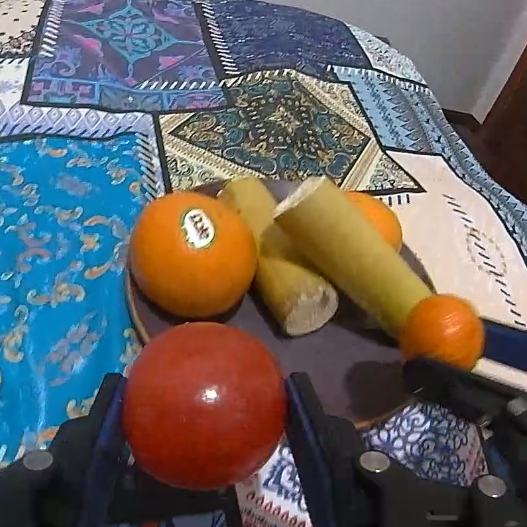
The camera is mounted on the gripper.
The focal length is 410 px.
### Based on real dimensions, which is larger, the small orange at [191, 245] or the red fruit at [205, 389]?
the small orange

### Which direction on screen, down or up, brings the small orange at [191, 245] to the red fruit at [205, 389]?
down

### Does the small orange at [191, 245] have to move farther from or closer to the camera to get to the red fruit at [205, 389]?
closer

